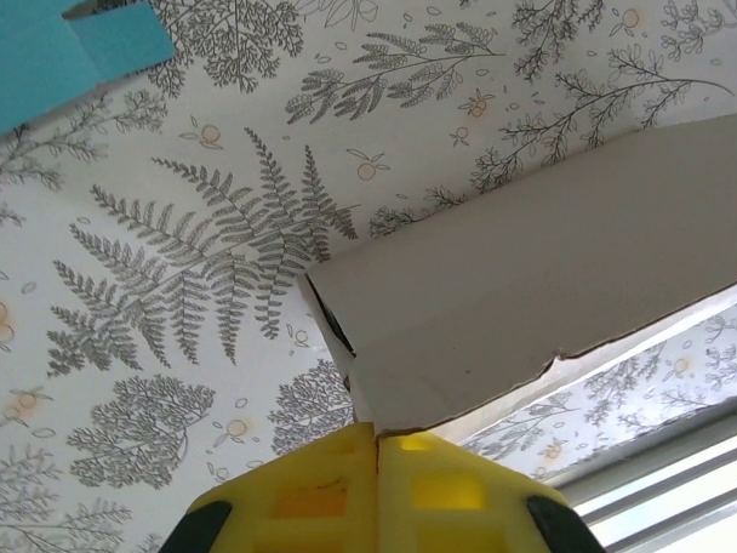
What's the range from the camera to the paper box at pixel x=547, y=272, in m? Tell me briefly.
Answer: The depth of the paper box at pixel x=547, y=272 is 0.131 m.
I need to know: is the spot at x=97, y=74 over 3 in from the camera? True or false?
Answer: true
